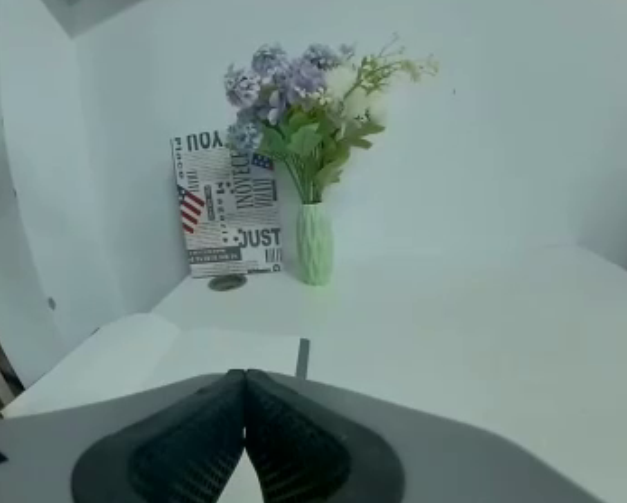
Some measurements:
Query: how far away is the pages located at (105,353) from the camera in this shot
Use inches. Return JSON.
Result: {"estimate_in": 9.7}
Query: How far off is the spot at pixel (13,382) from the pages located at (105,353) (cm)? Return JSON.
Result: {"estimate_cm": 159.7}
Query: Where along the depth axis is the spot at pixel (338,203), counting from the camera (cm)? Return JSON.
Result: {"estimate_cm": 48.0}
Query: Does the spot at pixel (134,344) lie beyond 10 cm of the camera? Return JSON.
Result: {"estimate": true}
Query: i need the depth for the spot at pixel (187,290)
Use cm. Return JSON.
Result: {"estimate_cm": 42.3}
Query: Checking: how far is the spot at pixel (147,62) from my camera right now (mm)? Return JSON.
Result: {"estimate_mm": 396}
